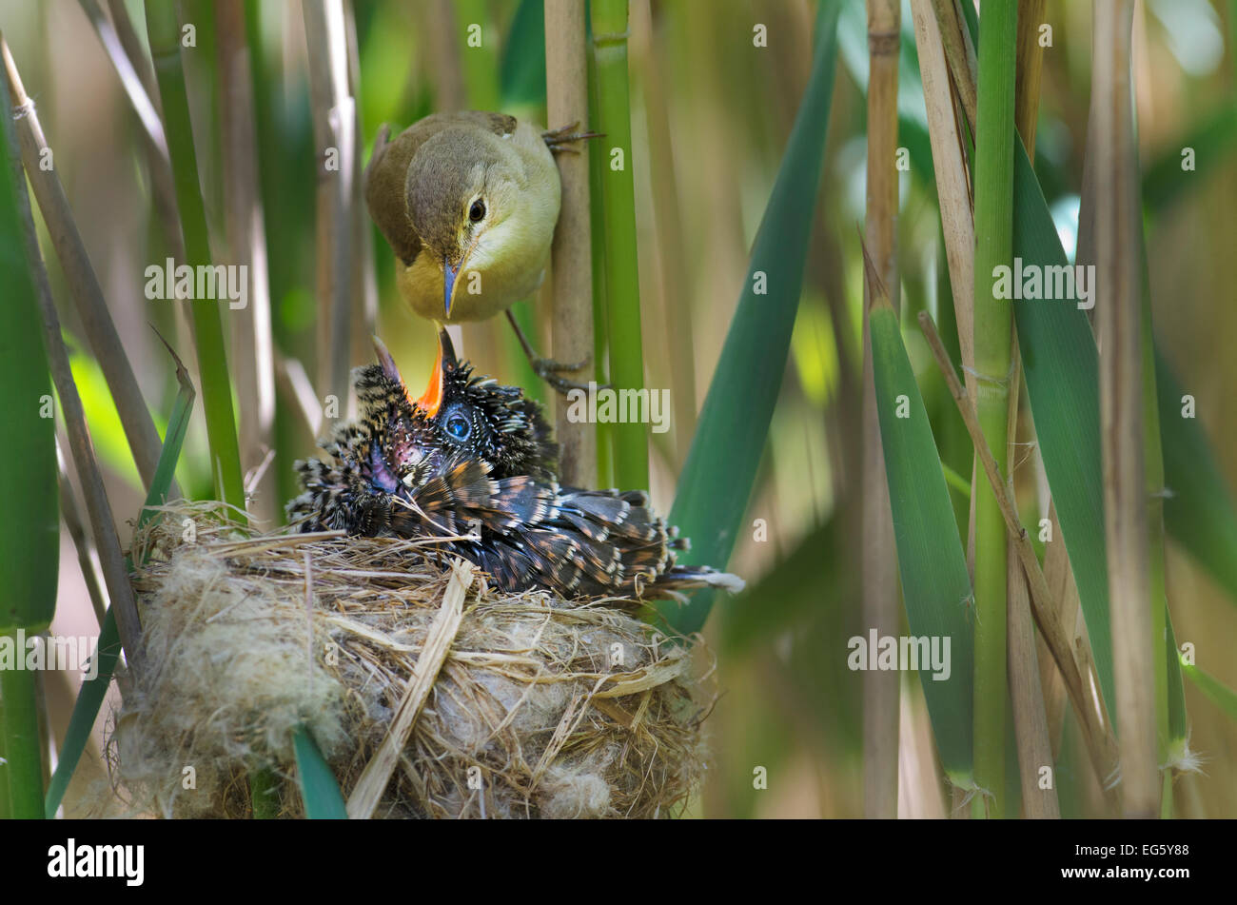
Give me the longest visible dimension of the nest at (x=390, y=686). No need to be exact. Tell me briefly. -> The real-world length of the nest at (x=390, y=686) comes to approximately 10cm.
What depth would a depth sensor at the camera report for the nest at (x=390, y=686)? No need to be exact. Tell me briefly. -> The camera sees the nest at (x=390, y=686) at a depth of 21cm.
